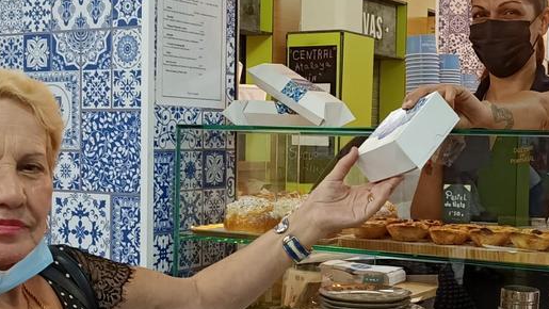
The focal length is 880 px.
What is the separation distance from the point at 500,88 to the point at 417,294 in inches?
26.3

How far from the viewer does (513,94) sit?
247 cm

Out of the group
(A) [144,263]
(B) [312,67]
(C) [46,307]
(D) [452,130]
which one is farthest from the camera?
(B) [312,67]

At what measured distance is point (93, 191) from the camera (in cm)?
255

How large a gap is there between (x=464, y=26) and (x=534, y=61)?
2696 mm

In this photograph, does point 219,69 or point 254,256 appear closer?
point 254,256

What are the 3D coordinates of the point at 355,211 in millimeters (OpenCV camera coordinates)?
(184, 129, 1976)

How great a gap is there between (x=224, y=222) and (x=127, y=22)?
621 mm

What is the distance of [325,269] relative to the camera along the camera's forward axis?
2347 millimetres

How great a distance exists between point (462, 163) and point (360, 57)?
15.0 ft

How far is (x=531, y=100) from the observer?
208 cm

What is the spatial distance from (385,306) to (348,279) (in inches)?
4.8

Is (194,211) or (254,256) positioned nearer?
(254,256)

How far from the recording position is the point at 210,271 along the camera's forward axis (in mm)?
2007

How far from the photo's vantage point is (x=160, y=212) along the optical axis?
8.09 ft

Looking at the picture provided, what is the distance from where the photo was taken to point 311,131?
219 centimetres

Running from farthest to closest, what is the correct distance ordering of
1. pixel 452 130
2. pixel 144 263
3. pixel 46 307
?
pixel 144 263 → pixel 452 130 → pixel 46 307

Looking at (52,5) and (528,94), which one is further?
(52,5)

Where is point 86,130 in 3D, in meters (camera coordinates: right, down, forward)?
(-0.54, -0.07, 2.56)

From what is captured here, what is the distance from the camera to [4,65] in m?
2.73

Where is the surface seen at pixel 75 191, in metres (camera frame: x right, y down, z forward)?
(-0.58, 0.11, 2.59)

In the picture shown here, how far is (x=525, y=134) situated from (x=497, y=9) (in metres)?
0.71

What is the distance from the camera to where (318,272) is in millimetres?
2368
